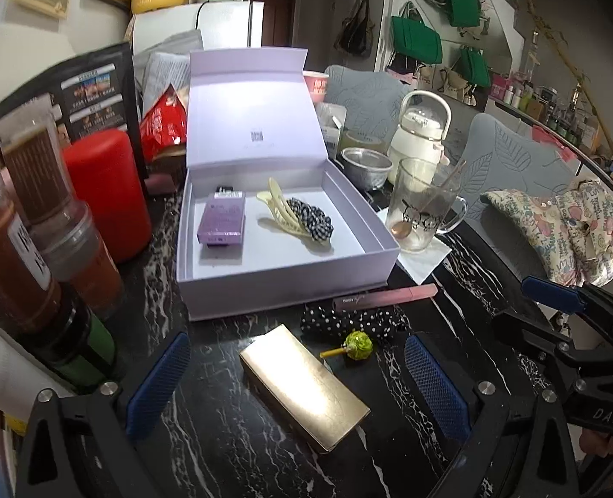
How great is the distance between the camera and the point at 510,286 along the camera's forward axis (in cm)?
31.6

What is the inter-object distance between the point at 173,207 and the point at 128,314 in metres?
0.20

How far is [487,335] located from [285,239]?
28.4 centimetres

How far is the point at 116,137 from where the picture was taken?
0.21 metres

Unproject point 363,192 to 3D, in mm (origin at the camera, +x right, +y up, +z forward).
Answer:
(100, 99, 446)

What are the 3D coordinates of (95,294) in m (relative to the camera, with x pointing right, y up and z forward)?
(-0.203, -0.043, 0.189)

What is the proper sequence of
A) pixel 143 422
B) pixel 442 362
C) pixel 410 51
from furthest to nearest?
pixel 410 51 > pixel 442 362 > pixel 143 422

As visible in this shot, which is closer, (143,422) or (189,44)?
(143,422)

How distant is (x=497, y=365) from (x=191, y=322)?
0.34 m

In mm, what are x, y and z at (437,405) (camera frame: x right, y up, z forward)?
(47, -55, 73)

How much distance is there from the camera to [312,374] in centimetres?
17.3

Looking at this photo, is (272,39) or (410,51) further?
(272,39)

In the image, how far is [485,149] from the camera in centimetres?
51.6

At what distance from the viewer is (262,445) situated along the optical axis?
158mm

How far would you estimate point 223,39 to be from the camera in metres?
0.71

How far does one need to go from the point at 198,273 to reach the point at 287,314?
0.358ft

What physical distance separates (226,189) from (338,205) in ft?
0.55

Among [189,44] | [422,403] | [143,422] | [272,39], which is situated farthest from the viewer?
[272,39]

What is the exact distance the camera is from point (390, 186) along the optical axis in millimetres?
484

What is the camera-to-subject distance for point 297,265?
0.23 m

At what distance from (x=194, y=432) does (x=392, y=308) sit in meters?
0.23

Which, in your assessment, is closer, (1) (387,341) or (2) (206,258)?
(1) (387,341)

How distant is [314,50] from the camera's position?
2539 mm
